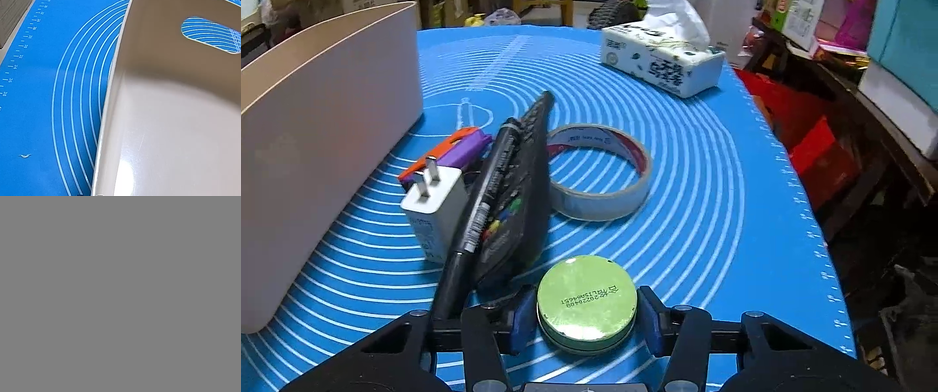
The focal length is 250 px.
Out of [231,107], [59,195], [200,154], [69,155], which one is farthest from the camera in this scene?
[231,107]

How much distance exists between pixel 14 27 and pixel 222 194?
1.05m

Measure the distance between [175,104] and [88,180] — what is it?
0.454 ft

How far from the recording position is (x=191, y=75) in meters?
0.30

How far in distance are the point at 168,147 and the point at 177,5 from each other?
0.486 feet

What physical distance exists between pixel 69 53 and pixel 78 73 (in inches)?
1.47

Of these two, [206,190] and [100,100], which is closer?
[206,190]

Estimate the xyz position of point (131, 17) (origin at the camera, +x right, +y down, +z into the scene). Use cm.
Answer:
(1.1, -7.5, 21.9)

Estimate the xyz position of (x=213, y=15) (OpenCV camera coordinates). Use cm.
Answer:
(10.1, -9.2, 24.3)

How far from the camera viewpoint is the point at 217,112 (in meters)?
0.29

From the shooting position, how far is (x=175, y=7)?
0.24 metres

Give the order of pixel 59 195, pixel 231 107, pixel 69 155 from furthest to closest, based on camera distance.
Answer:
pixel 231 107 → pixel 69 155 → pixel 59 195

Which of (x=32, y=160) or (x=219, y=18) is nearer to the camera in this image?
(x=32, y=160)

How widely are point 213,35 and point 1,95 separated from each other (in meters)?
0.35

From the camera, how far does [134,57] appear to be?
0.28 m

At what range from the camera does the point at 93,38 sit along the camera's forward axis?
1.081ft

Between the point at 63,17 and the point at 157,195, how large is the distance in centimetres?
27.9

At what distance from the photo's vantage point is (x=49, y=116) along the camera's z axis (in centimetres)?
24.4

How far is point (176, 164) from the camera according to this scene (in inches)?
9.42

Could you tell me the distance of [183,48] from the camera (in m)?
0.28

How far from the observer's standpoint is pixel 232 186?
0.770 feet

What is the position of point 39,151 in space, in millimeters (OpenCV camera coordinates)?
(-77, 50, 219)

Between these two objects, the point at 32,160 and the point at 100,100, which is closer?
the point at 32,160
